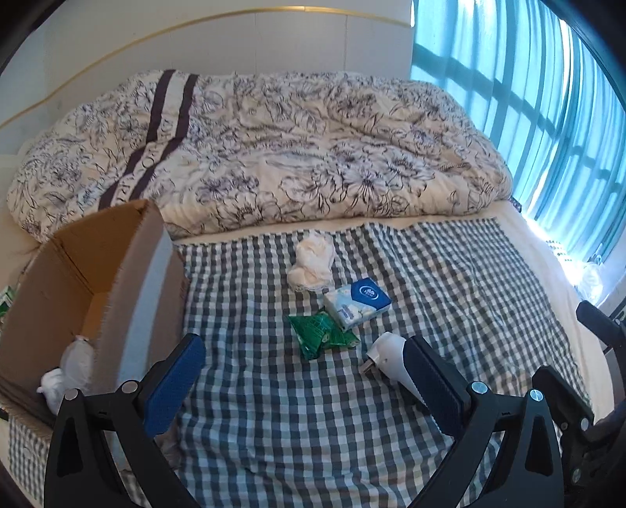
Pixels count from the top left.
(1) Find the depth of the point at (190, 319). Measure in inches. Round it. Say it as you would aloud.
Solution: Eleven inches.
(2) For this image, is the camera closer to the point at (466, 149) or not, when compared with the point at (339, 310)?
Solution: No.
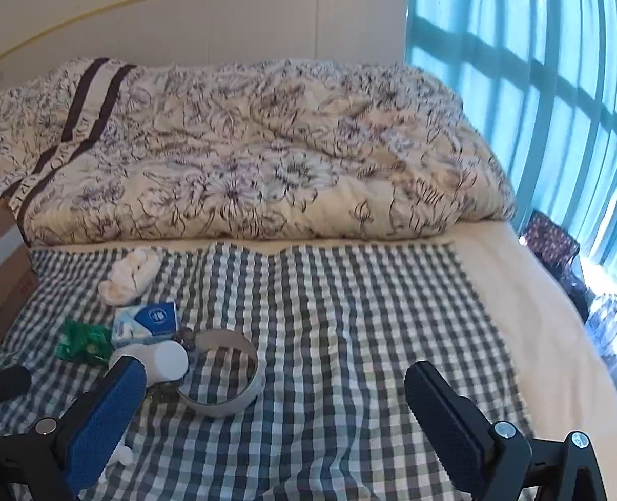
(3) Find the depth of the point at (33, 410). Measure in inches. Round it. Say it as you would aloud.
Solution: Eight inches.
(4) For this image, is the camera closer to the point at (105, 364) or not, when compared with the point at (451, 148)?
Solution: Yes.
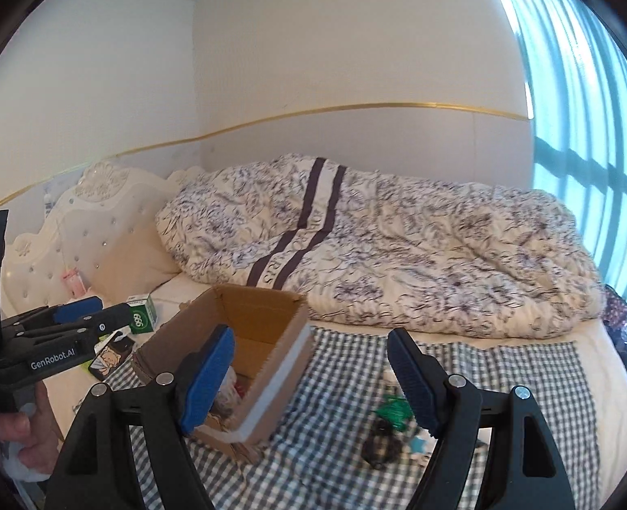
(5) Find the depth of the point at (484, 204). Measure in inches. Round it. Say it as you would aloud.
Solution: Twenty-five inches.
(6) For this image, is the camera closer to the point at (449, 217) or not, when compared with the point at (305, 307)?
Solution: No.
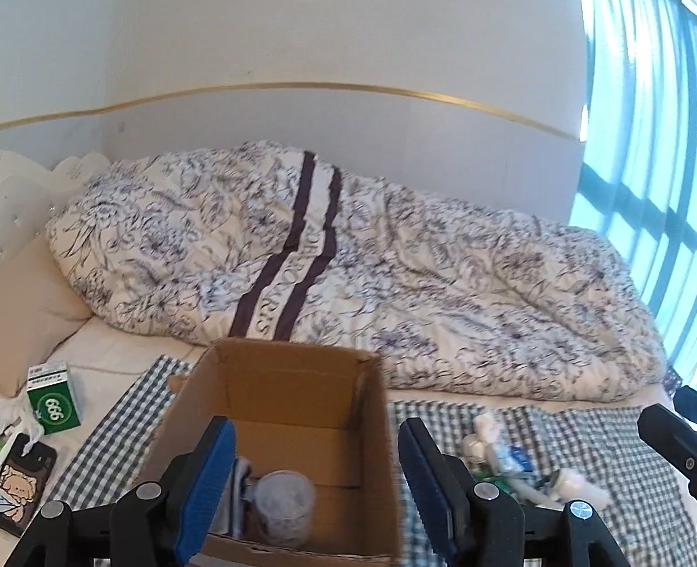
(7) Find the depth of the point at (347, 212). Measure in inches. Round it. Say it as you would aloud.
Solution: Thirty-six inches.
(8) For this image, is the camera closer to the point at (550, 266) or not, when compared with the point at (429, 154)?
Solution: Yes.
